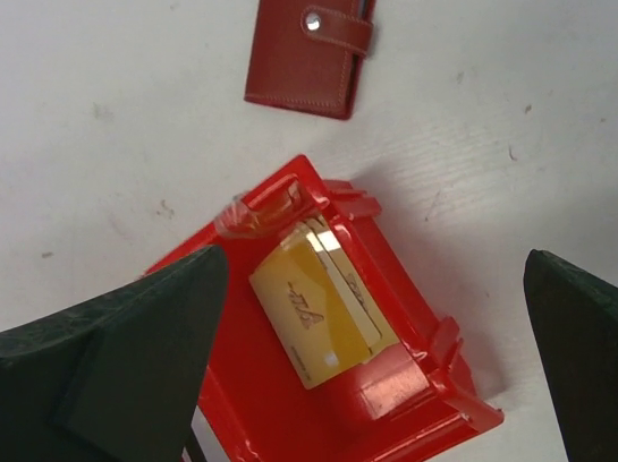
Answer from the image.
Q: How far do the arm's fingertips sit from the bright-red plastic tray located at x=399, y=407 in cm? Leave out the unit.
A: 20.1
